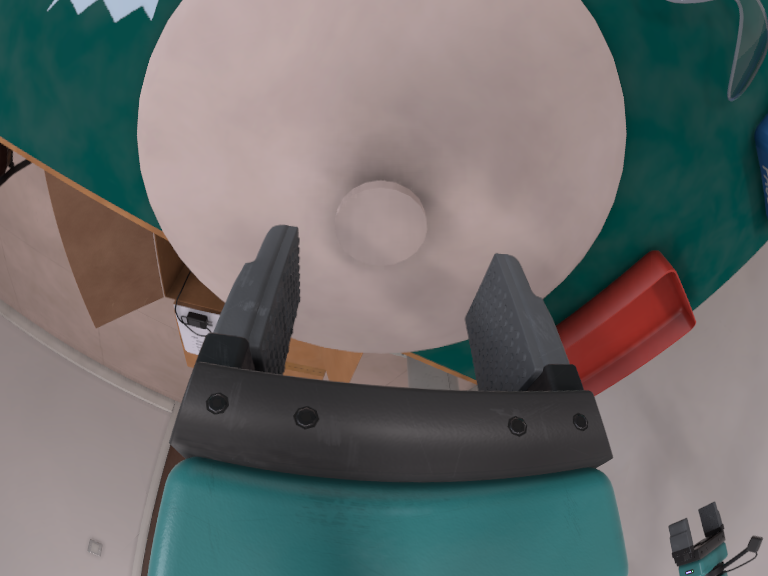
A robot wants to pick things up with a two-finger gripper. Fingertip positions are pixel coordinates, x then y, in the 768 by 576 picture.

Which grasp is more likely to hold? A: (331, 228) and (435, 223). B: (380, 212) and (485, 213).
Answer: A

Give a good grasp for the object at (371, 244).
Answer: [[318, 205], [445, 205]]

